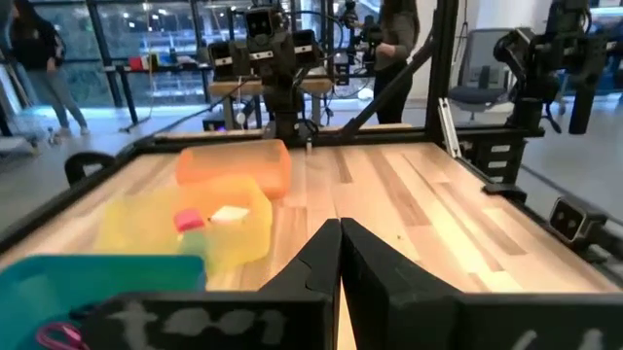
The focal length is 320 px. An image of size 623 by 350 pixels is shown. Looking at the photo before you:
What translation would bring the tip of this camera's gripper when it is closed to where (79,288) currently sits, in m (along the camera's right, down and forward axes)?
(-0.240, 0.089, 0.196)

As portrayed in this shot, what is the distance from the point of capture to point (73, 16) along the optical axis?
3932 mm

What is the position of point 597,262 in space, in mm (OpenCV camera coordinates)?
(334, 99, 367)

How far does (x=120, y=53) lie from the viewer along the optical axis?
4119mm

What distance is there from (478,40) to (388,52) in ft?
6.624

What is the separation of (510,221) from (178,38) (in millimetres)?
4604

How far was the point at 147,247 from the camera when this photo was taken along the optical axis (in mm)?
426

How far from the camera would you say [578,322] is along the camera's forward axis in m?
0.035

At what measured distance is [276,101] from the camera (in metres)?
0.723

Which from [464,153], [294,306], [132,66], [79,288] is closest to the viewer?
[294,306]

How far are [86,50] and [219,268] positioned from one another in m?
5.029

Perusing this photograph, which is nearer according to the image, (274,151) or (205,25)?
(274,151)

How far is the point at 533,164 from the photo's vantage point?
310.0 centimetres

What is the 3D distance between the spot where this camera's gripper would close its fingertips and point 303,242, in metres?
0.319

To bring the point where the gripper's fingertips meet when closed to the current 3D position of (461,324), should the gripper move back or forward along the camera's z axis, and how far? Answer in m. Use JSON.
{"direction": "back", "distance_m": 0.074}

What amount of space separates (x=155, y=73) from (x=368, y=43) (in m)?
3.052

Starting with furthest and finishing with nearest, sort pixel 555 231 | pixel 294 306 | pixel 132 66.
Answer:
pixel 132 66 → pixel 555 231 → pixel 294 306

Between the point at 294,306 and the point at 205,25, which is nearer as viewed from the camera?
the point at 294,306

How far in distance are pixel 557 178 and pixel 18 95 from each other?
6.014 meters

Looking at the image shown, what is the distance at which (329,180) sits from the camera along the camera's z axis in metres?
0.604

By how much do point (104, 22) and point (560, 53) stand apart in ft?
16.075

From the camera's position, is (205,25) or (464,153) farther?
(205,25)

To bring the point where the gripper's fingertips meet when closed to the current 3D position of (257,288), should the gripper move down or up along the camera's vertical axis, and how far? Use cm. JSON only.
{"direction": "down", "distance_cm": 10.2}

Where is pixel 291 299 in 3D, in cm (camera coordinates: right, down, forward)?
(-0.3, 1.4, 3.6)

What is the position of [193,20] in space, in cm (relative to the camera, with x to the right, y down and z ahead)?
(-155.3, -202.8, 403.4)

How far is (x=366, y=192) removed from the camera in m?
0.555

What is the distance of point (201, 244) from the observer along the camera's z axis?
1.152ft
